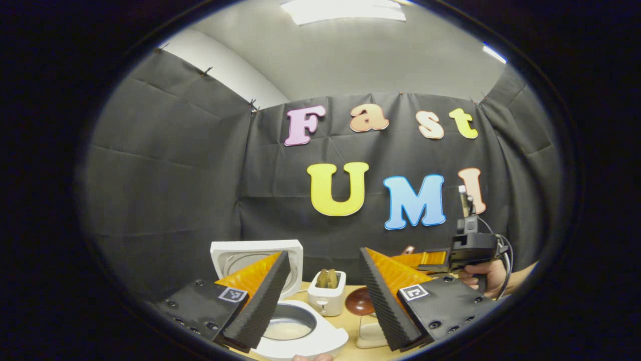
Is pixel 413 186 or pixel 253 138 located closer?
pixel 413 186

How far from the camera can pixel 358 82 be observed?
6.796 ft

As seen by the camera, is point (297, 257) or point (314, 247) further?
point (314, 247)

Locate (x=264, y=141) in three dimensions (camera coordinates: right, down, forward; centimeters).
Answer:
(-42.9, -35.3, 111.9)

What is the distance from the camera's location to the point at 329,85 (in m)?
2.253

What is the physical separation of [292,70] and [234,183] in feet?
7.358

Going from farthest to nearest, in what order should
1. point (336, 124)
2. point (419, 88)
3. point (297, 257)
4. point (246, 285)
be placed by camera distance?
point (419, 88), point (336, 124), point (297, 257), point (246, 285)

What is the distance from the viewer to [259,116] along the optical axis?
1.202 metres

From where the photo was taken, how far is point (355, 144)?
0.932m

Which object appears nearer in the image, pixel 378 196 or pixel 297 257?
pixel 297 257

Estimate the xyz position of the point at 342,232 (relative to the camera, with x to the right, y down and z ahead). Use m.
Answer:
(0.119, 0.306, 0.829)

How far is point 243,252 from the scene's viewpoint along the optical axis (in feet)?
1.100

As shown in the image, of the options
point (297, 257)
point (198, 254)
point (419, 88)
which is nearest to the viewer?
point (297, 257)

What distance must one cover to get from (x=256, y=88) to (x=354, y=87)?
5.163 ft

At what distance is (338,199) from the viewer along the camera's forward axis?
2.898 feet

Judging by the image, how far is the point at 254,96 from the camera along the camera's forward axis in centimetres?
178.5

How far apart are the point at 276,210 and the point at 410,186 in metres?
0.801

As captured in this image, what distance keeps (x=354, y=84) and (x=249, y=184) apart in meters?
2.385

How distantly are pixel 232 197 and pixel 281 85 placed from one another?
2.492 meters

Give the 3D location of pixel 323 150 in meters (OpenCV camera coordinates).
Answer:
(0.017, -0.229, 0.984)

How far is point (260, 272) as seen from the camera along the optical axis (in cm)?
10.3

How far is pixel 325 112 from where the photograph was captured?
1.061 metres

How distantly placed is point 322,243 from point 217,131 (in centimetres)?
107.8
